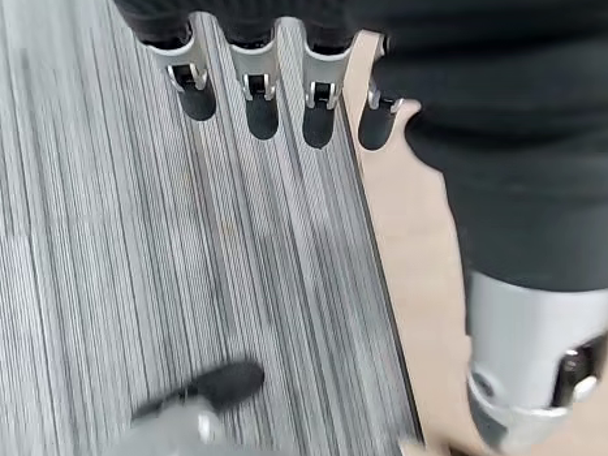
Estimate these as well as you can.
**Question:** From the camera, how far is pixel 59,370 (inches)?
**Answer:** 20.1 inches

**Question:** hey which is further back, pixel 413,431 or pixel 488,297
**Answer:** pixel 413,431

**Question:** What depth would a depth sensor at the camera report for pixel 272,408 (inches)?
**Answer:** 22.8 inches

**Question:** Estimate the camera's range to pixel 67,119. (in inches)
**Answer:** 22.3 inches

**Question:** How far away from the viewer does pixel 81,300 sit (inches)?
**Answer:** 21.0 inches

